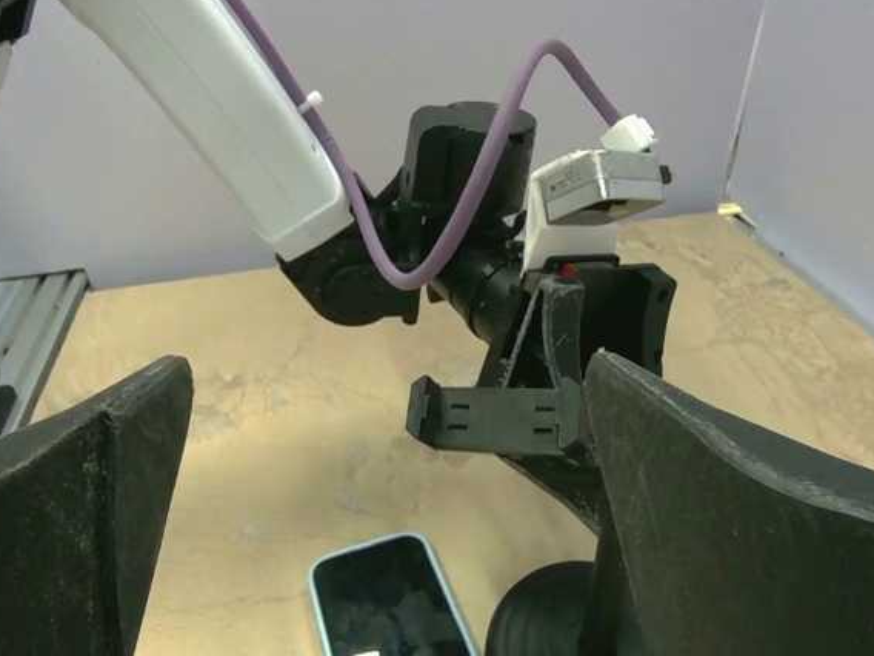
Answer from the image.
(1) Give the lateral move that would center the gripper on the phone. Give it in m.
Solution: 0.007 metres to the left.
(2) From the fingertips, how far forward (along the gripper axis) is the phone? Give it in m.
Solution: 0.025 metres.
